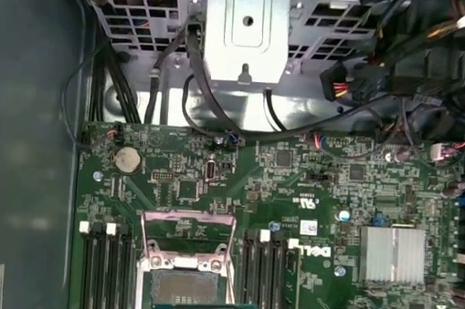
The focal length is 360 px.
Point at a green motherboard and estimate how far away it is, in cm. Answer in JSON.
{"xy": [306, 208], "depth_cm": 28.4}
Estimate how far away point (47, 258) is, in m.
0.243
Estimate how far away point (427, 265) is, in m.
0.280
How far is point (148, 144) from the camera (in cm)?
28.9
